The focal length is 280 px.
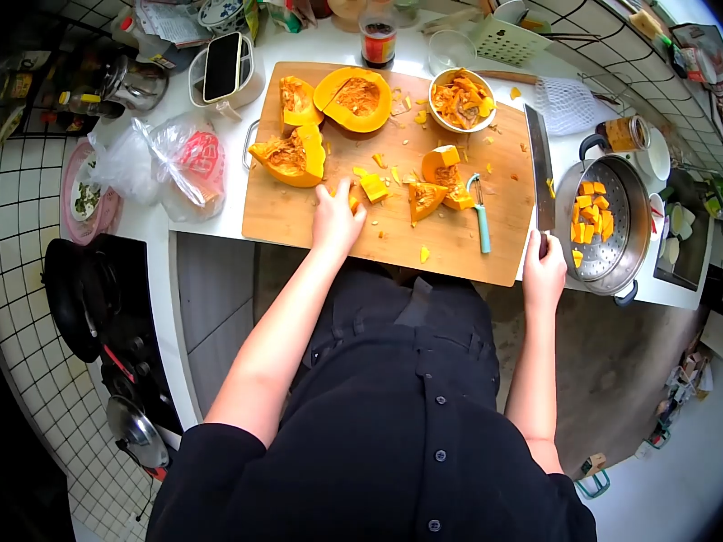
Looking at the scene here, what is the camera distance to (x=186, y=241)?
0.66m

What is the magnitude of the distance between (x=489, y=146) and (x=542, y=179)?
0.14 meters

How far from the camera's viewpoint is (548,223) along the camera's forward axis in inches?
14.58

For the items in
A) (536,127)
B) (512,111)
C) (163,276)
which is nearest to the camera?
(536,127)

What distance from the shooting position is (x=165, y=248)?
0.53m

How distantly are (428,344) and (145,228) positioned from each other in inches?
26.34

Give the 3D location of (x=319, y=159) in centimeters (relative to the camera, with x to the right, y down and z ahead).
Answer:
(-6.8, -17.8, 41.9)

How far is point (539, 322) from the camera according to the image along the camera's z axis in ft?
1.05

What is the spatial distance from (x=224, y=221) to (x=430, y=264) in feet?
1.43

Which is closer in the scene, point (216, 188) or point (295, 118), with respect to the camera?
point (295, 118)

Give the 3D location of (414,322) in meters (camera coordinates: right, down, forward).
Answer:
(0.068, 0.066, 0.352)

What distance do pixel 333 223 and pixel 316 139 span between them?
0.465ft

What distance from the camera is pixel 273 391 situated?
30.2 centimetres

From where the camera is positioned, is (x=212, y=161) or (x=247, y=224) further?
(x=247, y=224)

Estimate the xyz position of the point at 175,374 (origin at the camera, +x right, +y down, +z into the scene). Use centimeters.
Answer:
(-53.5, 29.8, 62.8)

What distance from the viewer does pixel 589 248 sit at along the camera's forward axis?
502 millimetres

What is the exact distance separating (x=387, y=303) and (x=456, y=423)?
22.2 cm

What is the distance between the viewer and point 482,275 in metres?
0.51

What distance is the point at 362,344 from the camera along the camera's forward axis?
33.6cm

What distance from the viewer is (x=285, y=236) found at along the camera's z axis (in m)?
0.51

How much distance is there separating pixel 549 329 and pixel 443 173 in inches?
11.42

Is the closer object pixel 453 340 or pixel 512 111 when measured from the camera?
pixel 453 340

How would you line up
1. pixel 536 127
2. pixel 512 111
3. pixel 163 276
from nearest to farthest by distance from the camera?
pixel 536 127, pixel 512 111, pixel 163 276
